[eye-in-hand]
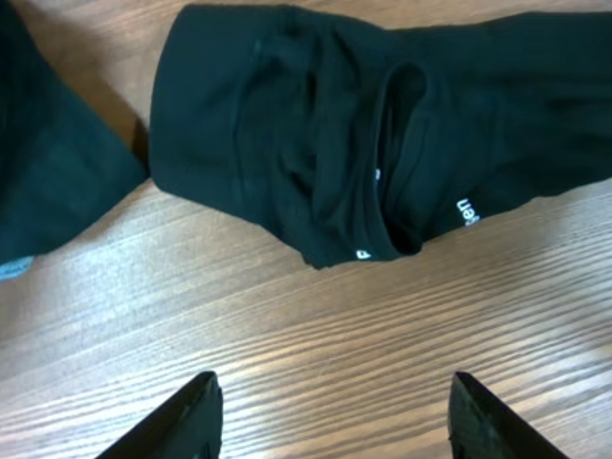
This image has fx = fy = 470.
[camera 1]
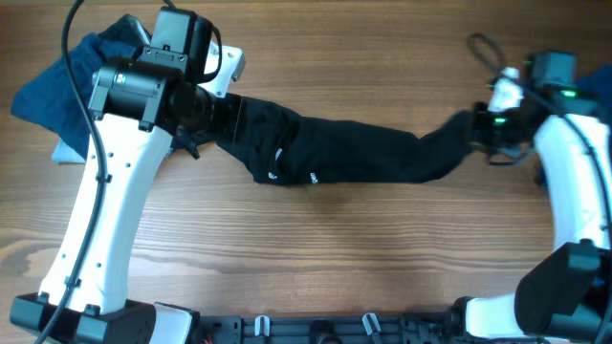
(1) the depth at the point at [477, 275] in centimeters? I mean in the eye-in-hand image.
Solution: The point at [477, 275] is at a depth of 37 cm.
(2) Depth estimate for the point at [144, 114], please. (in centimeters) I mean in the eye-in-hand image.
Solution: Relative to the camera, the point at [144, 114] sits at a depth of 34 cm.
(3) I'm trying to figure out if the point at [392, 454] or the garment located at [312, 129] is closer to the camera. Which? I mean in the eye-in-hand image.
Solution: Of the two, the point at [392, 454] and the garment located at [312, 129], the one nearest the camera is the garment located at [312, 129].
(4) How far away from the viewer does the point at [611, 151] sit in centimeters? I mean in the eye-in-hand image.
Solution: Along the camera's viewing axis, the point at [611, 151] is 35 cm out.
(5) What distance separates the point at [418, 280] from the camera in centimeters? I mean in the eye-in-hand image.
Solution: The camera depth at the point at [418, 280] is 36 cm.
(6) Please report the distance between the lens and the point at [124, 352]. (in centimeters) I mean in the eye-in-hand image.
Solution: Measured from the camera, the point at [124, 352] is 36 cm away.
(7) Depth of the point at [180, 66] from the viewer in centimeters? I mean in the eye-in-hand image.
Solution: The point at [180, 66] sits 32 cm from the camera.
